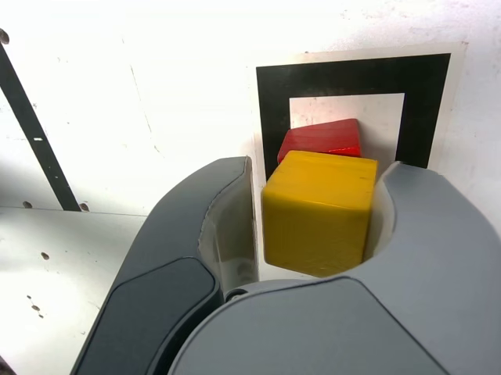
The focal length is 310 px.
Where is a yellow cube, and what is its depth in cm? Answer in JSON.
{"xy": [317, 210], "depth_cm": 11.0}
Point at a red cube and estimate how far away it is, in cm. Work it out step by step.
Pixel: (320, 138)
Edge pixels: (283, 143), (360, 137)
Apparent size = √((360 - 283)² + (143 - 137)²) = 77 px
Real size ≈ 4.0 cm
Distance = focal length · real size / apparent size = 310 · 4.0 / 77 = 16.1 cm
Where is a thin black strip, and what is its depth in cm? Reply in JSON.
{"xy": [27, 124], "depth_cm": 23.2}
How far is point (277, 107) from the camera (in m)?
0.181
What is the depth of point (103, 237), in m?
0.281
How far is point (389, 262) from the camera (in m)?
0.064
